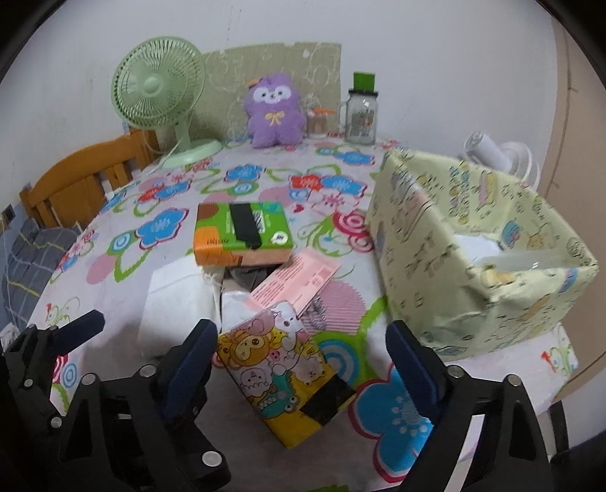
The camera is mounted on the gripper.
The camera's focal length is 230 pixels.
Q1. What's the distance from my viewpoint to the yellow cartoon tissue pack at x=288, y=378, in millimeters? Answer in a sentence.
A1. From where the picture was taken, the yellow cartoon tissue pack at x=288, y=378 is about 112mm away.

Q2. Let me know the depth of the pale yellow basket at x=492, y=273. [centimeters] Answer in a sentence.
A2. Measured from the camera, the pale yellow basket at x=492, y=273 is 7.0cm away.

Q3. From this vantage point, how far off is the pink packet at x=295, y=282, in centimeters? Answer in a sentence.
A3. In this image, the depth of the pink packet at x=295, y=282 is roughly 18.5cm.

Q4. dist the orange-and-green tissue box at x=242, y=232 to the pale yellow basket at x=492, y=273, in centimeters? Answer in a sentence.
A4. The orange-and-green tissue box at x=242, y=232 and the pale yellow basket at x=492, y=273 sit about 15.2cm from each other.

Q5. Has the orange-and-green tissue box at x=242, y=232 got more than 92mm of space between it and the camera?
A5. yes

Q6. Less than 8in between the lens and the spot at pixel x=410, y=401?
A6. yes

